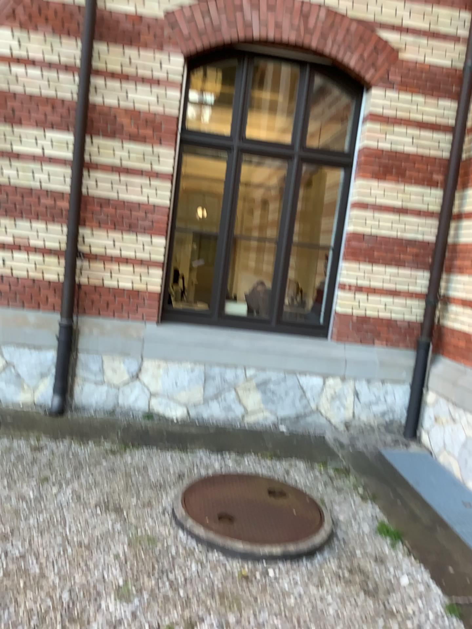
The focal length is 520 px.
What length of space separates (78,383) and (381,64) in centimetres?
397

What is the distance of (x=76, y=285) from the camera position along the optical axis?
4.61 meters

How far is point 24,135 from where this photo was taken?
4477 mm

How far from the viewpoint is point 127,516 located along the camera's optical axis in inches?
118

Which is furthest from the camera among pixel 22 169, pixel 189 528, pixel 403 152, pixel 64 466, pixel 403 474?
pixel 403 152

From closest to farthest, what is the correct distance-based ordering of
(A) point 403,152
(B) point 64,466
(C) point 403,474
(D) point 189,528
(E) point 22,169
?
(D) point 189,528 < (B) point 64,466 < (C) point 403,474 < (E) point 22,169 < (A) point 403,152

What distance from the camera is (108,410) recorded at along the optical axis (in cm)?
466

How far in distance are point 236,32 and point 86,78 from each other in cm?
135

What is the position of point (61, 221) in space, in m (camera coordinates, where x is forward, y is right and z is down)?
(4.55, -1.52, -0.76)

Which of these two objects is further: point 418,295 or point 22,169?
point 418,295

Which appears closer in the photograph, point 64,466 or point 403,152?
point 64,466

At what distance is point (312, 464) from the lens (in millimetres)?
4113

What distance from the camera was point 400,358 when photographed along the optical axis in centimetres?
494

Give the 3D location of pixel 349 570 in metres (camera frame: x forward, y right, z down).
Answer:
(2.75, 0.60, 1.39)

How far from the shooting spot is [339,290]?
4.91 metres

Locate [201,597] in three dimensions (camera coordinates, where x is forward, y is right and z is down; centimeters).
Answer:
(240, -15, 134)

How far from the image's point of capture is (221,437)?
176 inches

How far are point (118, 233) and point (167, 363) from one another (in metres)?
1.24

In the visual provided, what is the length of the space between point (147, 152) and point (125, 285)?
1.19 metres

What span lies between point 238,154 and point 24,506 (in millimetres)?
3448

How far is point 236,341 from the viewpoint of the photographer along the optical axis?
4.78 m

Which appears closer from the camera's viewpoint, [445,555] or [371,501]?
[445,555]

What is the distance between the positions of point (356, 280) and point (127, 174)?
2306 mm
